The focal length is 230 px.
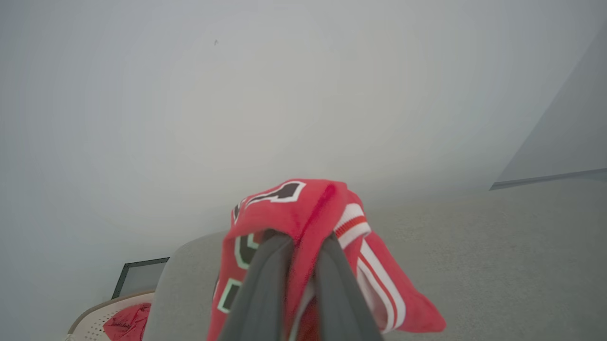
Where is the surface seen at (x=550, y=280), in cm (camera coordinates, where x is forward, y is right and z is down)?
(36.9, 42.4, 20.2)

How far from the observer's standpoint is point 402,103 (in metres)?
0.489

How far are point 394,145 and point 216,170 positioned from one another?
0.433m

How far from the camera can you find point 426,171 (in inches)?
25.47

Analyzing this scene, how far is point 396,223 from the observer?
1.579 feet

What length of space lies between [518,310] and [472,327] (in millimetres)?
85

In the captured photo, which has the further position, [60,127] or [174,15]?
[60,127]

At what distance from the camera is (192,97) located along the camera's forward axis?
0.424 meters

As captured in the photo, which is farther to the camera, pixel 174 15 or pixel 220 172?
pixel 220 172

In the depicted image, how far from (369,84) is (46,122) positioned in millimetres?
616

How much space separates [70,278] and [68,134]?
480mm

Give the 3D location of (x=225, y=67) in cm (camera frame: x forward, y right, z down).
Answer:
(39.7, -13.3, -16.3)

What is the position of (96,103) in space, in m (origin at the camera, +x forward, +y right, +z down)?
(0.403, -0.370, -0.107)

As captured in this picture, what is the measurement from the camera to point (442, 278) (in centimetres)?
38.8

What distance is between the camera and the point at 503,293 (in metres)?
0.361

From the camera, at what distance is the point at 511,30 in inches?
15.81

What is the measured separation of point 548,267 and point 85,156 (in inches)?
36.13

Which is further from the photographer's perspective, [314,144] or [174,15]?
[314,144]

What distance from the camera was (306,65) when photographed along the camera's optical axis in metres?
0.412

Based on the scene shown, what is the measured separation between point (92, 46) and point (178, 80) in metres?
0.130

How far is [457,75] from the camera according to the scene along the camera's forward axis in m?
0.456
